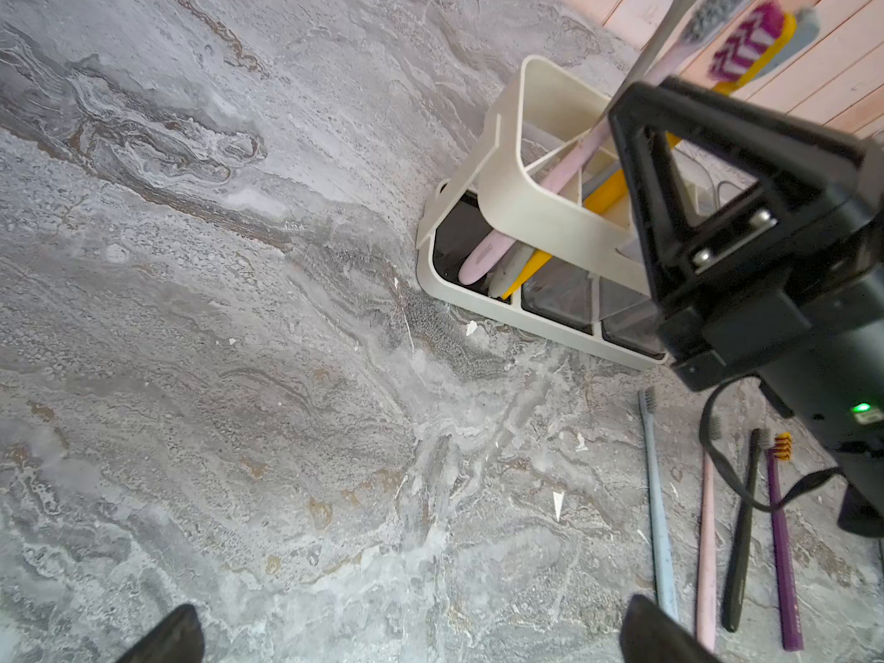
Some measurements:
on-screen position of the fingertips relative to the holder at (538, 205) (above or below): below
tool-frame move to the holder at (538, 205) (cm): 6 to the right, 6 up, 15 forward
